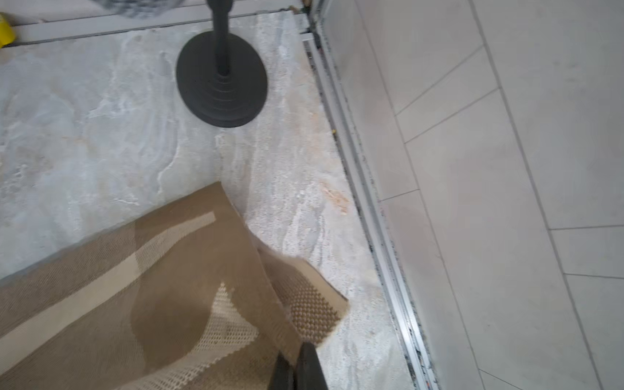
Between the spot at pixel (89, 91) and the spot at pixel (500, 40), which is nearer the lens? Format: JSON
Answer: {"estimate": "spot at pixel (500, 40)"}
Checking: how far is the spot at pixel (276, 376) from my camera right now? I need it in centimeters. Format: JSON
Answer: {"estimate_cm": 7.1}
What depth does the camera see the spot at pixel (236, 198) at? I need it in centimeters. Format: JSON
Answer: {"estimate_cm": 31.6}
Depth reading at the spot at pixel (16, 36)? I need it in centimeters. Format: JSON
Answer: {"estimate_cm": 27.3}
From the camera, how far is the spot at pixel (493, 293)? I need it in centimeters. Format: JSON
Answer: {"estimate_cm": 27.9}
